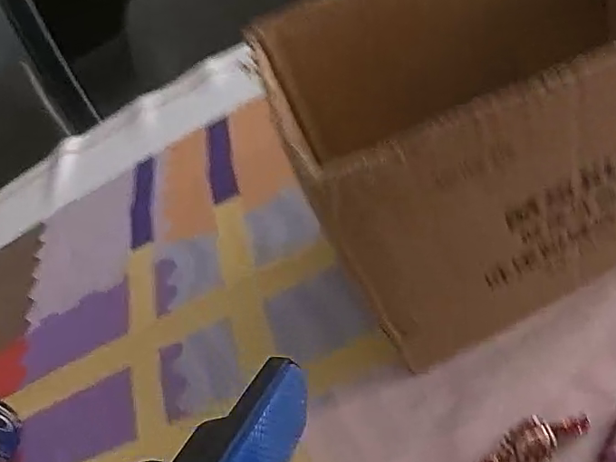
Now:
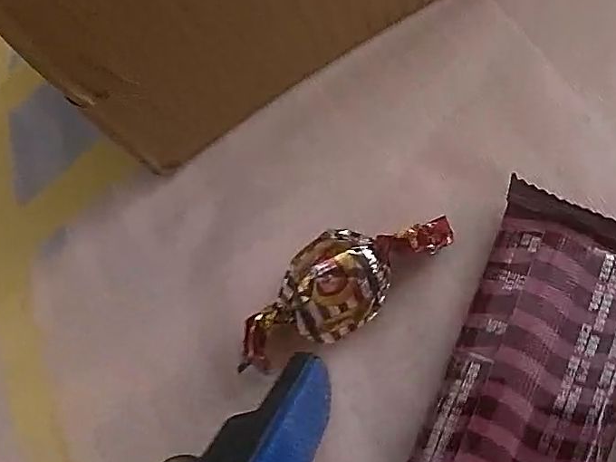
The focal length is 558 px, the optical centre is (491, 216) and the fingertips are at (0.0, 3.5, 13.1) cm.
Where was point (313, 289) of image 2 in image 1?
[525, 449]
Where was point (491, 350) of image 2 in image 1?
out of view
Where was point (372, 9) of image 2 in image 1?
[547, 294]
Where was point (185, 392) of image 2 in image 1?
out of view
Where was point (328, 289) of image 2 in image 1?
[532, 450]
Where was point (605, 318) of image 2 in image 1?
out of view
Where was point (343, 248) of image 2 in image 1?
[539, 429]
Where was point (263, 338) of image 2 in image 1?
out of view
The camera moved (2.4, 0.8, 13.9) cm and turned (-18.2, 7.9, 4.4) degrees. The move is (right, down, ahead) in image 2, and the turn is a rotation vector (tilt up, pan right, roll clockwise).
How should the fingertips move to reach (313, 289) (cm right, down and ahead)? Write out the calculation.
Same point in image 1: (525, 449)
Lens distortion: noticeable, but triangulation still works here
Without the rotation = (525, 449) rotated by (18.2, -7.9, -4.4) degrees = (458, 259)
Disparity in x = 458 − 313 = 145 px
Pixels from centre = 458 − 491 = -33 px
Depth = (focal length × move right − pixels from centre × move ahead) ÷ disparity = (558 × 2.4 − (-33) × 13.9) ÷ 145 = (1339.2 − (-458.7)) ÷ 145 = 1797.9 ÷ 145 = 12.4 cm
Right of the camera ≈ -4.1 cm
Down from the camera ≈ 1.7 cm
Offset = (right, down, depth) − fingertips = (-4.1, 1.7, 12.4) − (0.0, 3.5, 13.1) = (-4.1, -1.8, -0.7) cm
Between the fingers? no
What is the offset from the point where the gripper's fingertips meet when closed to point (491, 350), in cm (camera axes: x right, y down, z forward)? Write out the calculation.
Same point in image 1: out of view, so can't triangulate
Depth by eye ≈ 12.3 cm
Right of the camera = (x − centre x) × depth ÷ focal length = (491 − 491) × 12.3 ÷ 558 = 0.0 cm
Down from the camera = (y − centre y) × depth ÷ focal length = (350 − 216) × 12.3 ÷ 558 = 3.0 cm
Offset = (right, down, depth) − fingertips = (0.0, 3.0, 12.3) − (0.0, 3.5, 13.1) = (0.0, -0.5, -0.8) cm
Between the fingers? yes
